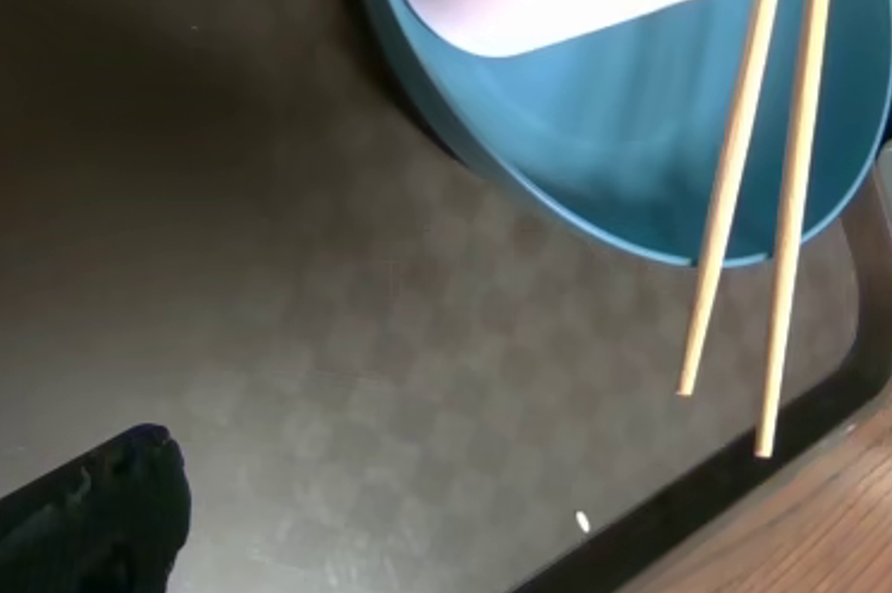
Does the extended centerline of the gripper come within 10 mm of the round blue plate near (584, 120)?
nope

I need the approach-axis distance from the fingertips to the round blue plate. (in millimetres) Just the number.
165

